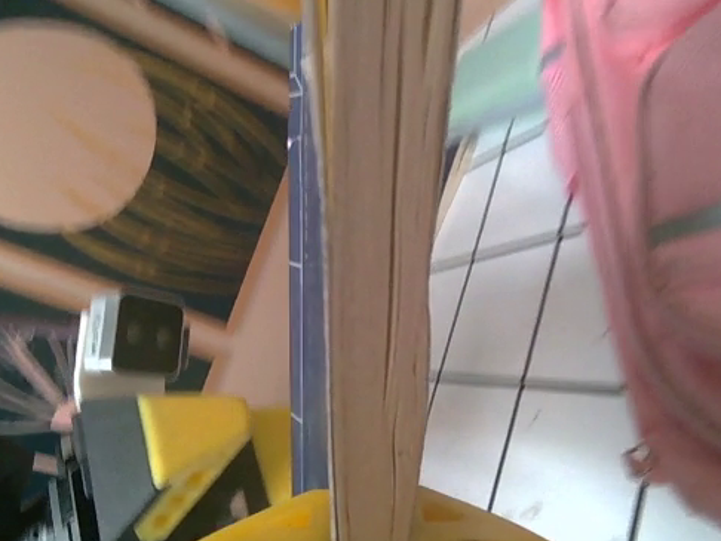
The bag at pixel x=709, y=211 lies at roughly 17.9 centimeters from the camera.
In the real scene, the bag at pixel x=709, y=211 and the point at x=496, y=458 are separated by 21.5 centimeters, point to point.
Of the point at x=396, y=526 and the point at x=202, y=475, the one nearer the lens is the point at x=396, y=526.
